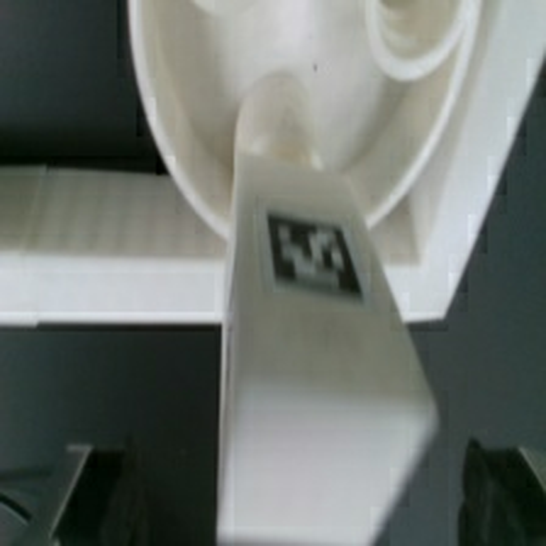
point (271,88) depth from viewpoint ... 139mm
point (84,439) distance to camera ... 234mm
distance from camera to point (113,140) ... 156mm
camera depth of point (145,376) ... 216mm
